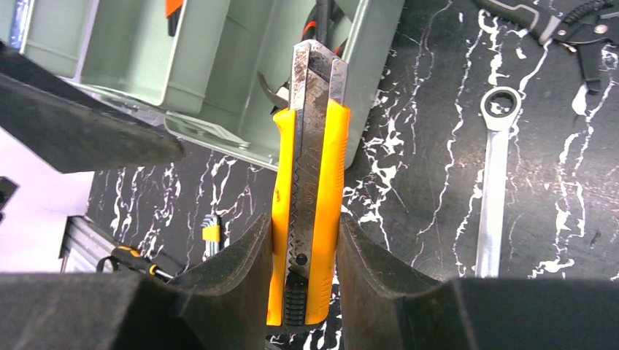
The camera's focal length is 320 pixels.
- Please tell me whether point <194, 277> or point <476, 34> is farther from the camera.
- Point <476, 34>.
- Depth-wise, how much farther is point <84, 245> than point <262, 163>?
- Approx. 36.6 centimetres.
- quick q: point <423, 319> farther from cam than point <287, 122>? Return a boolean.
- False
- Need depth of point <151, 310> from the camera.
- Approx. 3.3 centimetres.
